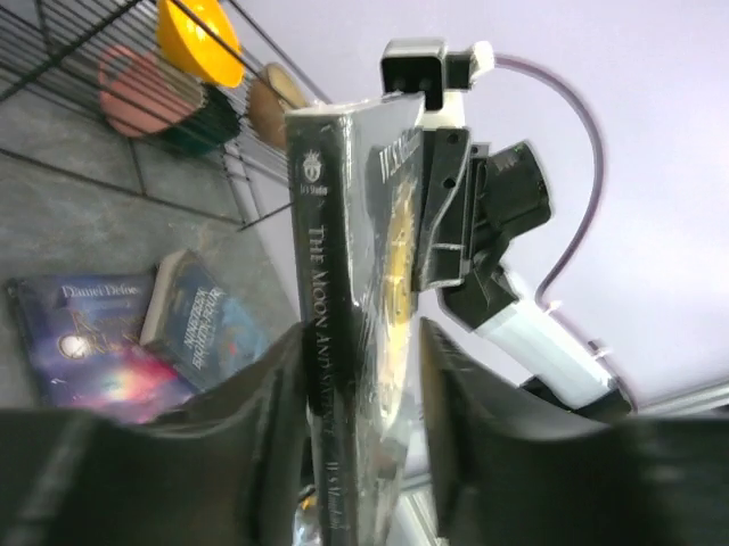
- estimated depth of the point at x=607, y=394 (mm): 479
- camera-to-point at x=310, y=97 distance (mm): 823
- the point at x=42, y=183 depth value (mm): 447
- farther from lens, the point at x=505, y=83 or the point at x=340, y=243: point at x=505, y=83
